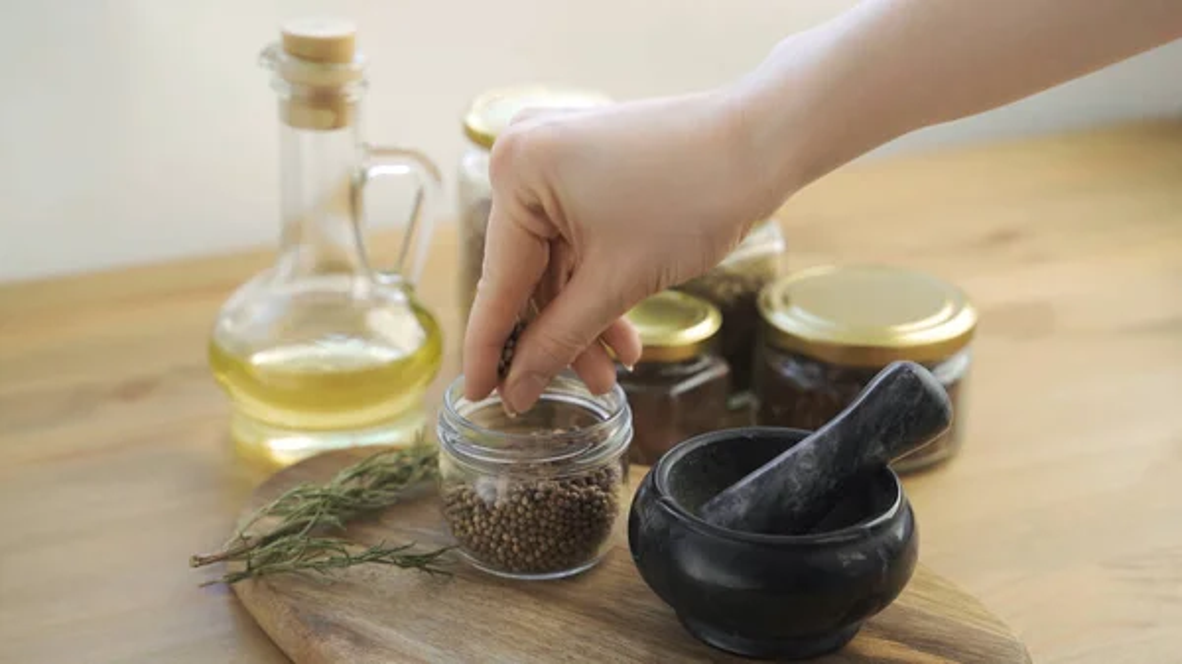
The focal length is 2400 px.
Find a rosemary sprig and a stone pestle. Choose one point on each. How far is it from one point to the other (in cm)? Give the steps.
Rosemary sprig: at (328, 517), depth ≈ 99.3 cm
Stone pestle: at (836, 456), depth ≈ 91.7 cm
Difference in the image plane ≈ 20.5 cm
Depth difference = 99.3 − 91.7 = 7.6 cm
Total distance = √(difference in the image plane² + depth difference²) = √(20.5² + 7.6²) = 21.9 cm
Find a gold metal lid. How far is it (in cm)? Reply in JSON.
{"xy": [867, 316], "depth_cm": 108.7}
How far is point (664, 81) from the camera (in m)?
1.437
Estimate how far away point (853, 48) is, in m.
0.880
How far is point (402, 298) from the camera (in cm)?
109.4
